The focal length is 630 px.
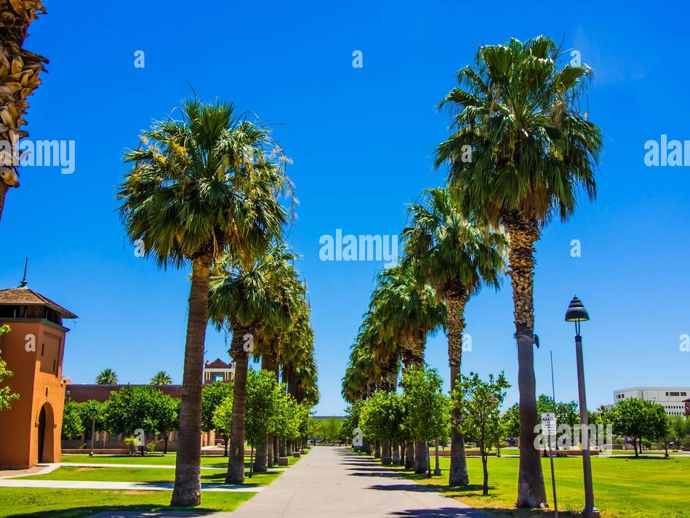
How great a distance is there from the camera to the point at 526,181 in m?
19.1

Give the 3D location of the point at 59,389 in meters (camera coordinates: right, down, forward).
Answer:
(-20.96, 9.60, 46.07)

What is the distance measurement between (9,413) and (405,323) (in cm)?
2597

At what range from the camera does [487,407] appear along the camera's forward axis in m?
24.2

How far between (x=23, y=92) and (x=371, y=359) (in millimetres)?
51085

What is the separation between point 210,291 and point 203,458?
111ft

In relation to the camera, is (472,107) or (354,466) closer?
(472,107)

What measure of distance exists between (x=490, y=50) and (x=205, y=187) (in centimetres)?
1019

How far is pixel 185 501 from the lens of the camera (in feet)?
60.5

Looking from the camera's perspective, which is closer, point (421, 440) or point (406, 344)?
point (421, 440)

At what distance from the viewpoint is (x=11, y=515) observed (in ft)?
54.5

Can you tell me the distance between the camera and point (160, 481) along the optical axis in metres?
31.1

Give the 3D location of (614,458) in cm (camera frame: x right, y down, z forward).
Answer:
(3444, 2546, 7815)

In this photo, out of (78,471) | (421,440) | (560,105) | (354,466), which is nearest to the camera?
(560,105)

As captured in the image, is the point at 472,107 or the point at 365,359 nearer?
the point at 472,107

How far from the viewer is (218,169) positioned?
1905 cm

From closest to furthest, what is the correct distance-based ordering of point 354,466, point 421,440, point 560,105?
point 560,105 < point 421,440 < point 354,466

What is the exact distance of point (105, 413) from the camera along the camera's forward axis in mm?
74112

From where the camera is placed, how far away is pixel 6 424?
132ft

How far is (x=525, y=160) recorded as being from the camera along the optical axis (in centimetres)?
1934

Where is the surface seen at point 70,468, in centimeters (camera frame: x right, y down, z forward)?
(-1856, 1419, 4218)

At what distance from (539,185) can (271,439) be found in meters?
35.3

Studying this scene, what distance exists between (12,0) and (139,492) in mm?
20294
